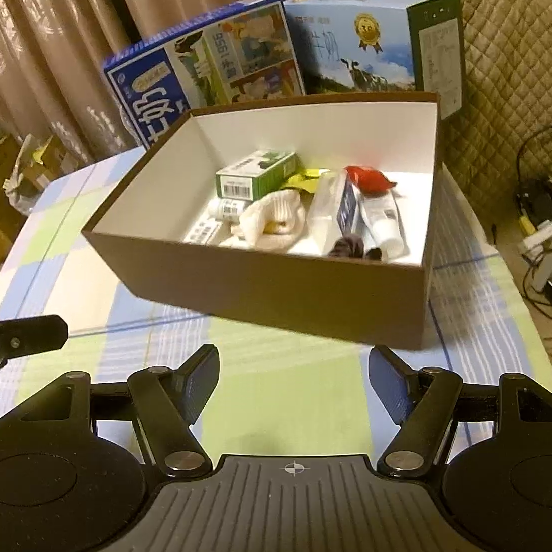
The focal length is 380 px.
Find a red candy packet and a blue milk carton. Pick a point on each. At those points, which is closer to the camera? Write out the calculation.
Red candy packet: pixel (368, 179), depth ≈ 41.9 cm
Blue milk carton: pixel (229, 54), depth ≈ 48.9 cm
Comparison: 41.9 < 48.9
Closer: red candy packet
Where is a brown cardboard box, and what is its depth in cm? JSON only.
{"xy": [363, 301], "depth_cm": 27.1}
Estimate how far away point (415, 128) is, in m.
0.400
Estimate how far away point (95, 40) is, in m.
1.214
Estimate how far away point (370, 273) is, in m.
0.241
